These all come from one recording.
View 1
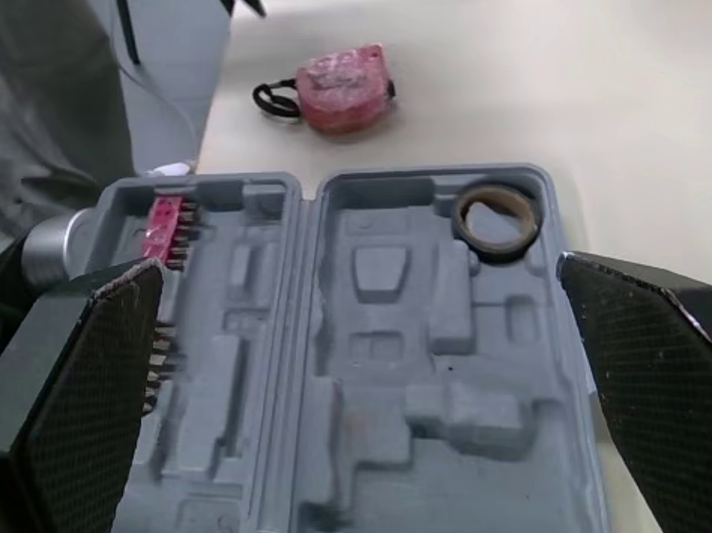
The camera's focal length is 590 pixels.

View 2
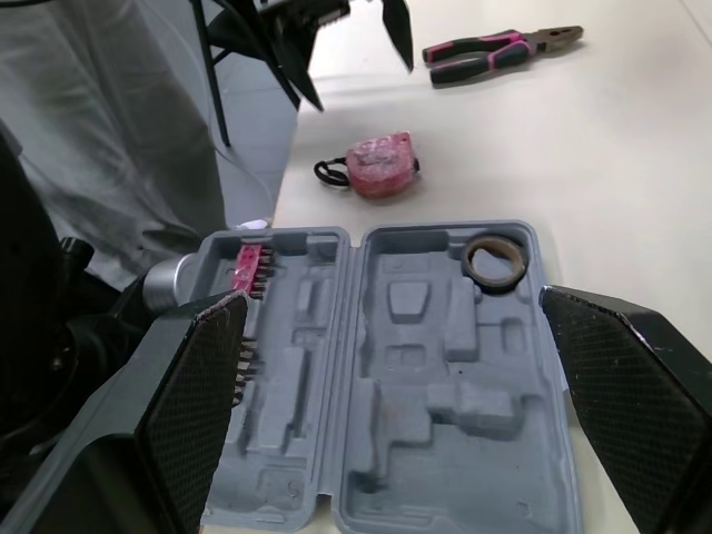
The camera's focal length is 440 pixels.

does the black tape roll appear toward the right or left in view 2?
Right.
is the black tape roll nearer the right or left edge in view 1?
Right.
